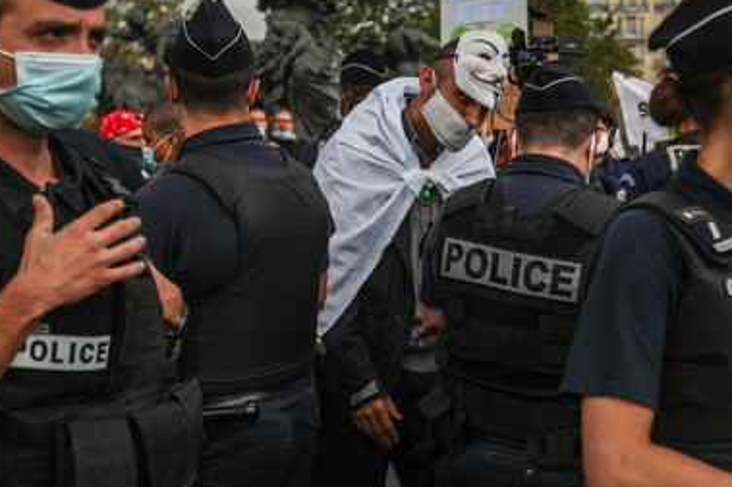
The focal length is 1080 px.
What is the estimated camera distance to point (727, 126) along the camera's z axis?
7.96 feet

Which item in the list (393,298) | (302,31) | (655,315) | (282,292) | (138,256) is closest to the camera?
(655,315)

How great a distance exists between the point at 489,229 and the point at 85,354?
6.06ft

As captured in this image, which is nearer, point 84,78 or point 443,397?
point 84,78

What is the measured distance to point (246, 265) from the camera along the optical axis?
3.80 meters

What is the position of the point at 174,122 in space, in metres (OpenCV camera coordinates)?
(-1.20, -0.76, 6.87)

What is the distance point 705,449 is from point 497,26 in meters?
10.8

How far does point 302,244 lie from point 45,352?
5.65 ft

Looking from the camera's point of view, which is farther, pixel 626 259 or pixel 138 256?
pixel 138 256

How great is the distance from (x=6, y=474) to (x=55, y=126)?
2.53 feet

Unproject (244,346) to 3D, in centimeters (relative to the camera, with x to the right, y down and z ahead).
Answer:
(-43, 37, 383)

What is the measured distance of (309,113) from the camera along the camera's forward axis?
20.2 m

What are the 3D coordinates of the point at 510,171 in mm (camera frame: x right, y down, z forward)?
(543, -271, 4049)

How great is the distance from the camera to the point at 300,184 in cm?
402

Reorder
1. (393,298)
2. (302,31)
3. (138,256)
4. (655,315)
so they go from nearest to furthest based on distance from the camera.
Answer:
1. (655,315)
2. (138,256)
3. (393,298)
4. (302,31)

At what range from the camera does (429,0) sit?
44436mm

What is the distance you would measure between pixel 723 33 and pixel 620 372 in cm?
78

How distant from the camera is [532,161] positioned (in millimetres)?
4004

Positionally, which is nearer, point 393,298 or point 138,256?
point 138,256

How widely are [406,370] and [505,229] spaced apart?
1.26 meters

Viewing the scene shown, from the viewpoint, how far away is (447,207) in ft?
13.3

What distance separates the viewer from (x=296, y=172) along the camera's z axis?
159 inches

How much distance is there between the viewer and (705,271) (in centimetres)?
221
